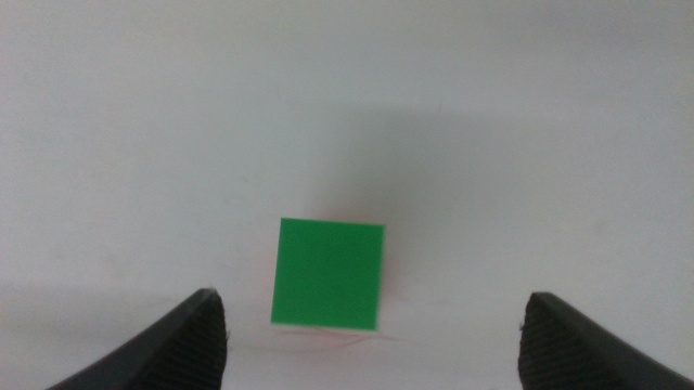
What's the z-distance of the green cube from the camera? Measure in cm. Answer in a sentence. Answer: The green cube lies at roughly 23.8 centimetres from the camera.
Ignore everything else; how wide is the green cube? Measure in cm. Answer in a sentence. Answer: For the green cube, the width is 5.2 centimetres.
